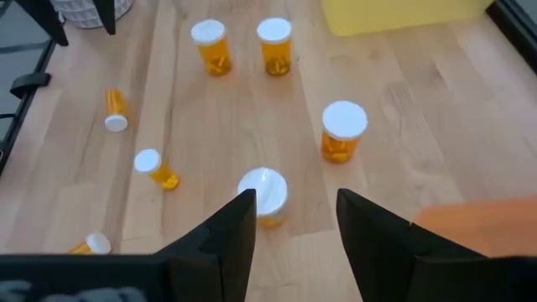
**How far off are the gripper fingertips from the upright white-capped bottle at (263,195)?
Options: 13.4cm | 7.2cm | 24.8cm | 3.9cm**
13.4cm

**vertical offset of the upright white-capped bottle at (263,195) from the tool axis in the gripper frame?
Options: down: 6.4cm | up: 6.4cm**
down: 6.4cm

